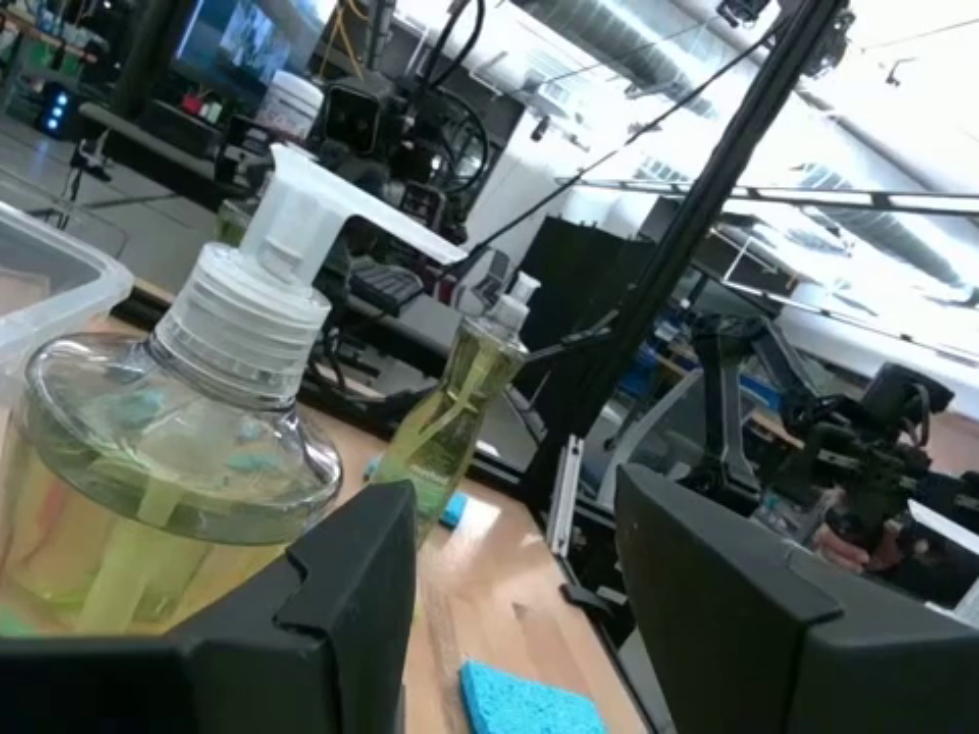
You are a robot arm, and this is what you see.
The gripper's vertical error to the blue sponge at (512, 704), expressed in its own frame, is 27.6 cm down.
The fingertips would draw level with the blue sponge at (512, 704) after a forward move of 21.6 cm.
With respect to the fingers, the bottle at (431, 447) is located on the left.
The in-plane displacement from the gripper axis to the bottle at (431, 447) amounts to 2.5 cm left and 18.9 cm down.
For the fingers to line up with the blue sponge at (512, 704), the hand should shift 2.9 cm right.
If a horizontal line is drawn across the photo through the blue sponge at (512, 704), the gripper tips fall above it.
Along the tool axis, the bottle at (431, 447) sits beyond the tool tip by 39.8 cm.
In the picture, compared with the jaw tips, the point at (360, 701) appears lower.
